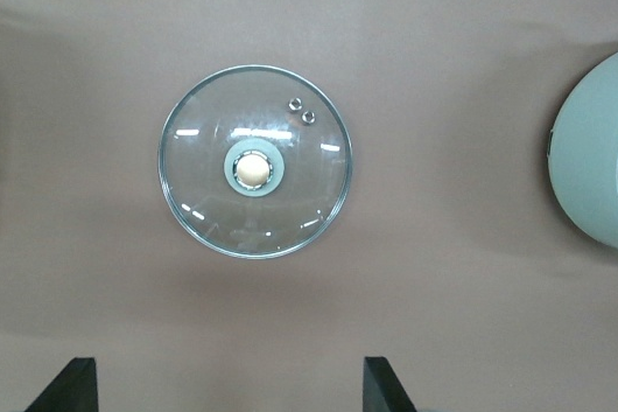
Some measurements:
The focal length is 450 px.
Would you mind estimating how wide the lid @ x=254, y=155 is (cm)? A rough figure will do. 24 centimetres.
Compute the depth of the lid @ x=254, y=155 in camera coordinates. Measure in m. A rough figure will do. 0.52 metres.
